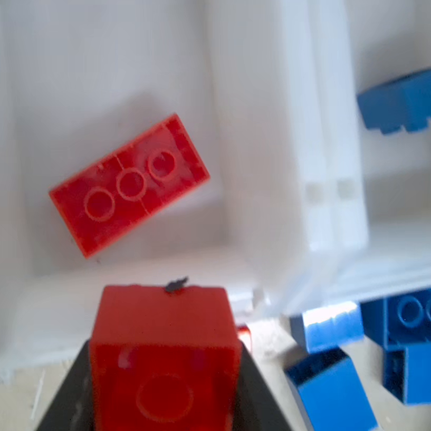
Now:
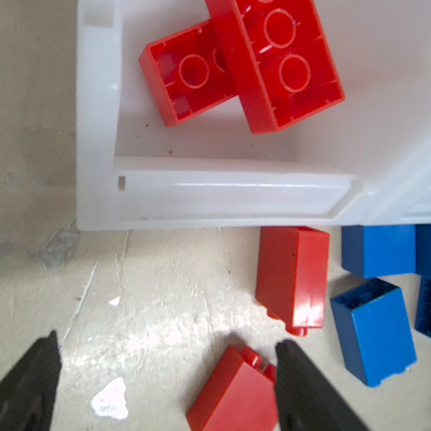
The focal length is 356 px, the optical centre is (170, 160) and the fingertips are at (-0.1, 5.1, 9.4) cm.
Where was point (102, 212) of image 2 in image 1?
[11, 358]
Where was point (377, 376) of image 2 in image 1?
out of view
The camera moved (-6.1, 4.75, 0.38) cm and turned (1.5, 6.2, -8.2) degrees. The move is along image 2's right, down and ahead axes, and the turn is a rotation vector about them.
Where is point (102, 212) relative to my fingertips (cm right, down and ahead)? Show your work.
In image 1: (11, 358)
Lens distortion: small
Corrected for the turn = (11, 358) rotated by (-1.5, -6.2, 8.2) degrees = (-71, 354)
Parallax in x = -71 - 102 = -173 px
Pixels from centre = -71 - 170 = -241 px
Depth = (focal length * move right - pixels from centre * move ahead) / parallax = (356 * (-6.1) - (-241) * 0.38) / (-173) = (-2171.6 - (-91.58)) / (-173) = -2080.02 / (-173) = 12.0 cm
Right of the camera = (x - centre x) * depth / focal length = (102 - 170) * 12.0 / 356 = -2.3 cm
Down from the camera = (y - centre y) * depth / focal length = (212 - 160) * 12.0 / 356 = 1.8 cm
From the fingertips = (right, down, depth) - fingertips = (-2.3, 1.8, 12.0) - (-0.1, 5.1, 9.4) = (-2.2, -3.3, 2.6) cm
If I closed now, would that point be between the fingertips? no
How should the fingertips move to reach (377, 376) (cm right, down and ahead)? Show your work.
In image 1: out of view, so can't triangulate
Depth by eye: about 17.9 cm
Right of the camera: about 10.5 cm
Down from the camera: about 10.2 cm
From the fingertips = (right, down, depth) - fingertips = (10.5, 10.2, 17.9) - (-0.1, 5.1, 9.4) = (10.6, 5.1, 8.5) cm
If I closed now, would that point be between the fingertips? no
